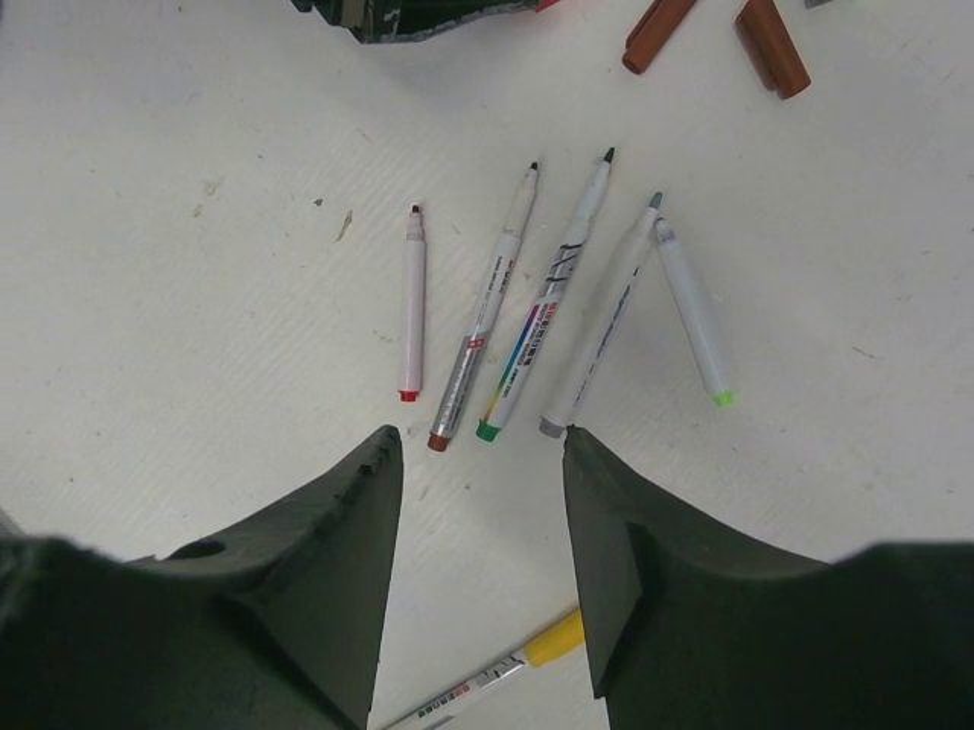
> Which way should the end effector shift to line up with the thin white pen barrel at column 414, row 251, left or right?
left
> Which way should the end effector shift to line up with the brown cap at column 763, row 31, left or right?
right
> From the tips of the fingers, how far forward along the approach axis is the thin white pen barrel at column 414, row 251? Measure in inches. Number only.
4.9
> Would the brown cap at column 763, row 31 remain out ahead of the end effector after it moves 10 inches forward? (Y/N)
N.
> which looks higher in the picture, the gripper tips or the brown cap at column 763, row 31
The brown cap at column 763, row 31.
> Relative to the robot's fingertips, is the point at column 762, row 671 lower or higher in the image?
Lower.
